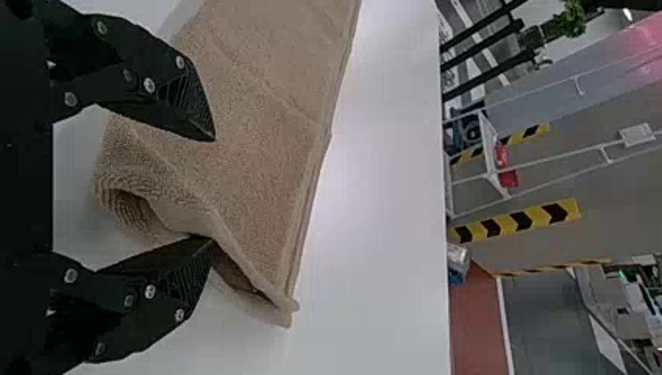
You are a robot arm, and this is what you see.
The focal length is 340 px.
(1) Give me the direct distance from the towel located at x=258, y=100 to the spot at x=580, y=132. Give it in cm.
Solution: 240.5 cm
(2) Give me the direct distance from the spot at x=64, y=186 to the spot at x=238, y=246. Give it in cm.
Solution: 10.4 cm
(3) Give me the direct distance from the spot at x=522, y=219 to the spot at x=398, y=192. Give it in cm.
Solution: 196.5 cm
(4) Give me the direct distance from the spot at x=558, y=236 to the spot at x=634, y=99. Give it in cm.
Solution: 91.2 cm
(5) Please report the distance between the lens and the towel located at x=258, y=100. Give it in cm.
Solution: 30.8 cm
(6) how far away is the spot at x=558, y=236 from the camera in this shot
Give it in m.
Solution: 2.149 m
